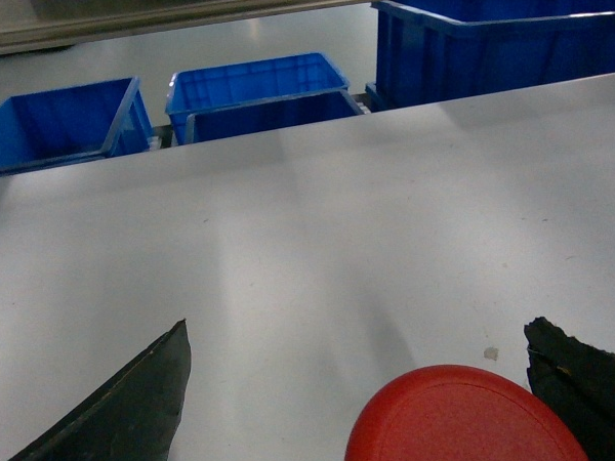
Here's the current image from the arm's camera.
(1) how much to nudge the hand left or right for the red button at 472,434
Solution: It's 0.016 meters to the right.
